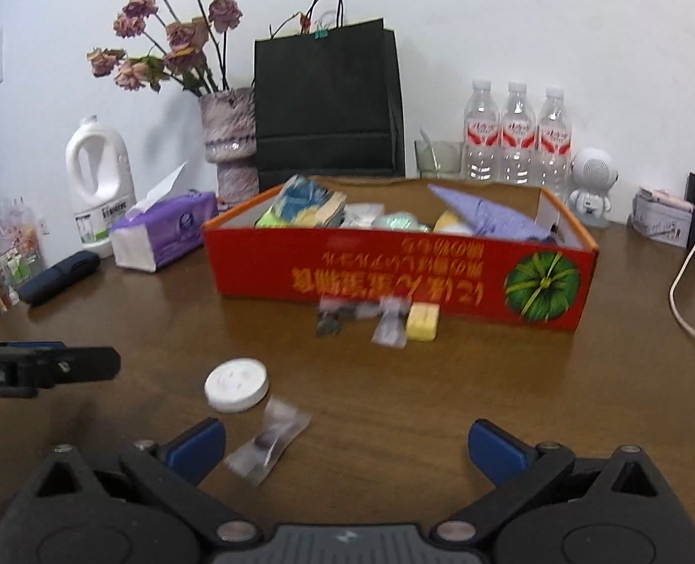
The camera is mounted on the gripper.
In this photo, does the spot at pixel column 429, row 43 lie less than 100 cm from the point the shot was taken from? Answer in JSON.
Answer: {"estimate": true}
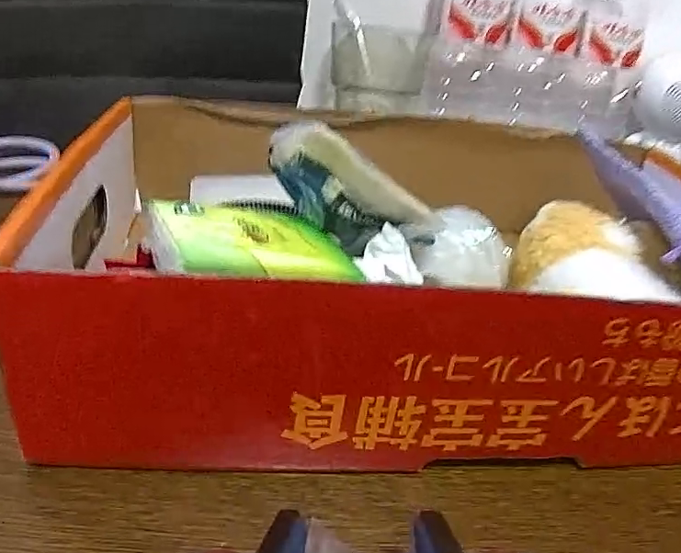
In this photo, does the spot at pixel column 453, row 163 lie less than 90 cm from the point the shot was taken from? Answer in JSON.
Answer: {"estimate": true}
